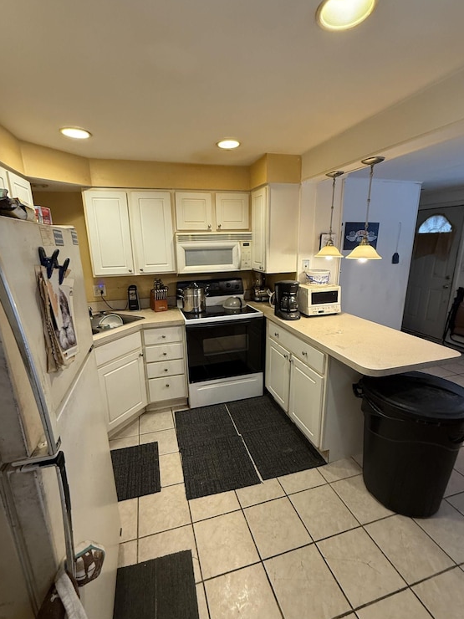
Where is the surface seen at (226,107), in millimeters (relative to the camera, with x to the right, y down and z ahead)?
(-34, -1208, 1699)

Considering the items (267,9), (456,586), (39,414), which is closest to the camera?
(39,414)

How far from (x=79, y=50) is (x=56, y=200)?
1936 mm

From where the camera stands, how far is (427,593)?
130cm

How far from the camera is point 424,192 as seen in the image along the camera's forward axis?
4.50 m

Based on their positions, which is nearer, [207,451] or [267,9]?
[267,9]

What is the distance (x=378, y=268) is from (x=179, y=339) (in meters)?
2.69

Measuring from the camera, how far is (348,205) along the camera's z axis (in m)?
3.30

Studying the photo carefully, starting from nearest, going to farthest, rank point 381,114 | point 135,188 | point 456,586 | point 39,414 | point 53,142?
point 39,414 < point 456,586 < point 381,114 < point 53,142 < point 135,188

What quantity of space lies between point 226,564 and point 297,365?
4.39 ft

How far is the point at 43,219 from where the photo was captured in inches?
56.8

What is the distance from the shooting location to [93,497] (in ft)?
3.19

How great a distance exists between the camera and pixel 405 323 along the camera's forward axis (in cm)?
515

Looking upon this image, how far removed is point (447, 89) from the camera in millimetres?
1450

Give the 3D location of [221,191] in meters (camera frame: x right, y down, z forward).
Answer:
(-0.12, -1.23, 2.95)

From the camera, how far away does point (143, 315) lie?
2801mm

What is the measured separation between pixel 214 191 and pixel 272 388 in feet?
6.88

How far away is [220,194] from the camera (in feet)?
9.67

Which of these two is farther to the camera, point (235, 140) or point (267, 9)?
point (235, 140)

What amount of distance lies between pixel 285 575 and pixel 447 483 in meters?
1.12

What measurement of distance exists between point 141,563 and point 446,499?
1.88 metres

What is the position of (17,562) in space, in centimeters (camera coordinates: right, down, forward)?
(-49, 58, 61)

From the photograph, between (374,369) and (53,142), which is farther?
(53,142)
